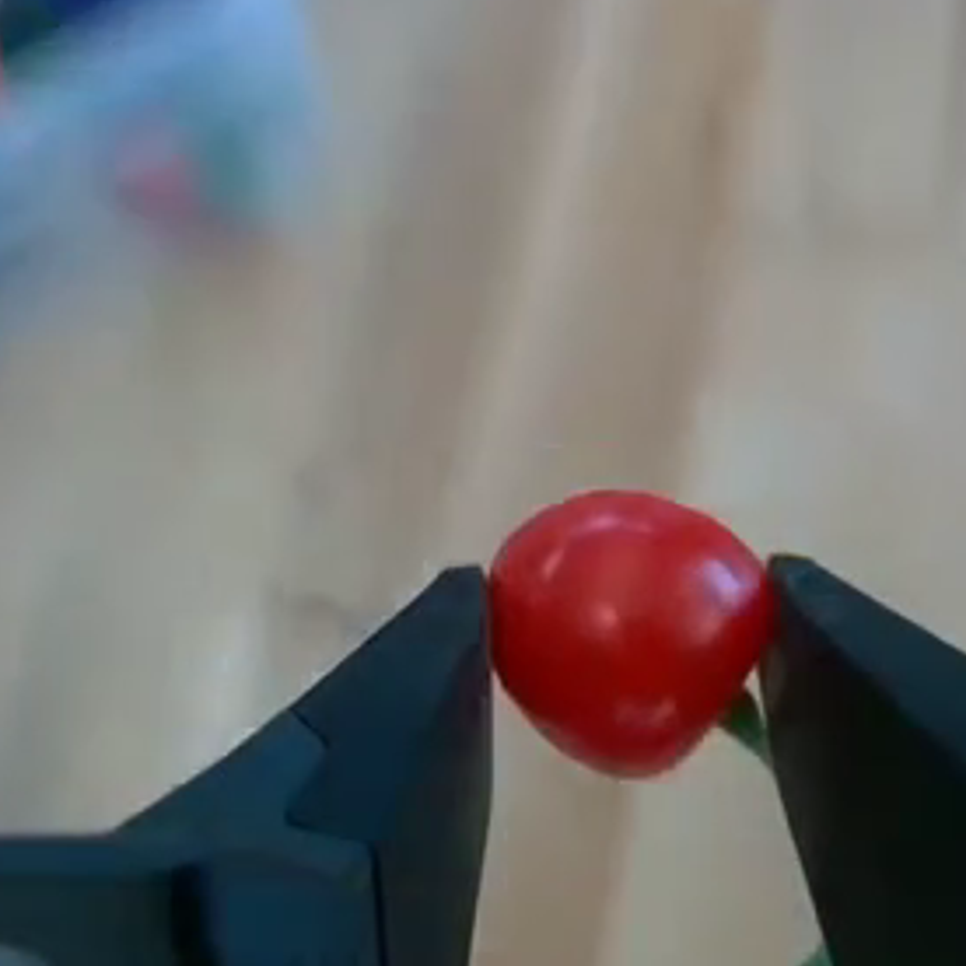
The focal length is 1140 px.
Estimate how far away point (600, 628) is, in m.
0.099
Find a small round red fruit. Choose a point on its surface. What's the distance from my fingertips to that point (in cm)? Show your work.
Where the fingertips would meet: pixel (623, 616), depth: about 11.0 cm
Small round red fruit: pixel (631, 635), depth: about 9.8 cm
Forward = object depth - fingertip depth = 9.8 - 11.0 = -1.2 cm
Right of the fingertips: about 0.0 cm
Down from the fingertips: about 0.0 cm
Total distance = sqrt(forward^2 + right^2 + down^2) = sqrt((-1.2)^2 + 0.0^2 + 0.0^2) = 1.2 cm
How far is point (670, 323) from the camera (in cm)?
25.2
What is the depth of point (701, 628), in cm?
9.9
